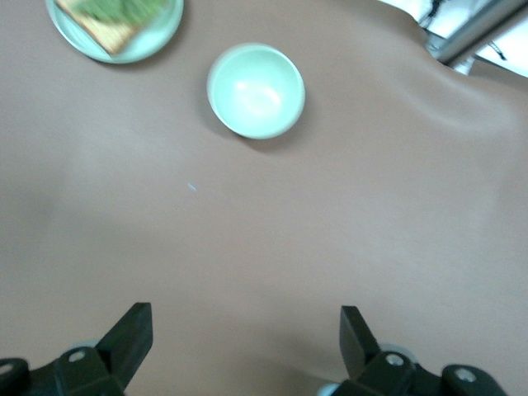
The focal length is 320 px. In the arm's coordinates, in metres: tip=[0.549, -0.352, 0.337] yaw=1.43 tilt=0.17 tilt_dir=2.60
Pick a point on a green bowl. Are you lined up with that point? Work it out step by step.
Green bowl: at (256, 87)
Going straight down, the gripper lands at: (246, 255)
Gap right in the picture ≈ 0.018 m
Gap up in the picture ≈ 0.262 m
Picture right, in the arm's axes = (cos(yaw), sin(yaw)) = (cos(1.43), sin(1.43)) = (0.140, 0.990)
Picture up, in the arm's axes = (-sin(yaw), cos(yaw)) = (-0.990, 0.140)
Move = gap right · picture right + gap up · picture up = 0.018 · (0.140, 0.990) + 0.262 · (-0.990, 0.140) = (-0.257, 0.055) m
New position = tip + move = (0.549, -0.352) + (-0.257, 0.055) = (0.292, -0.297) m
Length of the move = √((-0.257)² + 0.055²) = 0.263 m
Lined up (within 0.02 m)? 0.263 ≥ 0.02, so no
